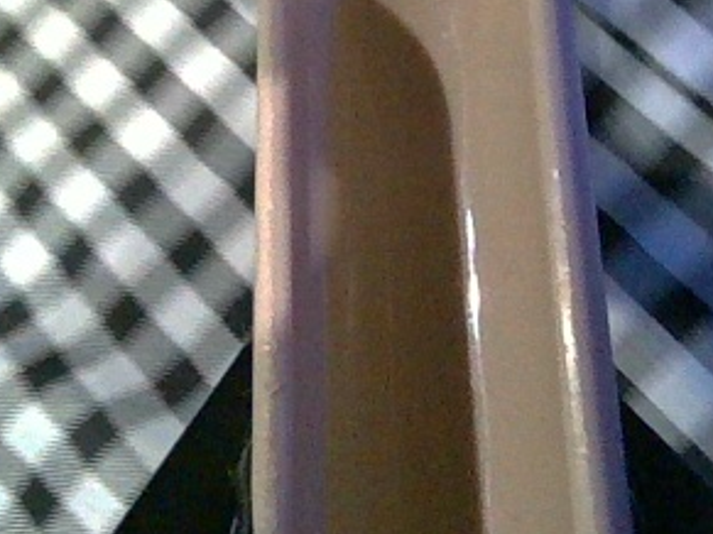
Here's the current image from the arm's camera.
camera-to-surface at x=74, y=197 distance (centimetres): 23
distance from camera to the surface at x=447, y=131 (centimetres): 10
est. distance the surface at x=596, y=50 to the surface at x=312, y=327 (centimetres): 14
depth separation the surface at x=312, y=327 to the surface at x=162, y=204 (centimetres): 14
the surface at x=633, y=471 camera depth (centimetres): 10
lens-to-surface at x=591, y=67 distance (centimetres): 20
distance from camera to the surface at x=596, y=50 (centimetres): 20
